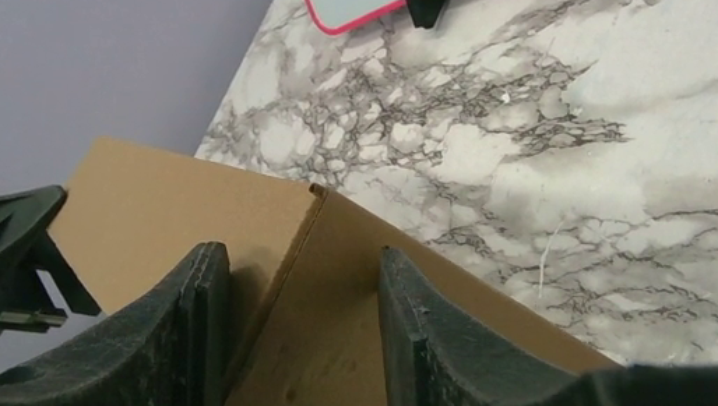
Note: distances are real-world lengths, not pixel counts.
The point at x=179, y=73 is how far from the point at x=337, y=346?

69.3 centimetres.

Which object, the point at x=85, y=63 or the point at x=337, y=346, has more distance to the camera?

The point at x=85, y=63.

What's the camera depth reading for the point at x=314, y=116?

54.9 centimetres.

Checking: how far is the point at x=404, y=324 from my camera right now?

9.6 centimetres.

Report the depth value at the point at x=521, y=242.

32.3 centimetres.

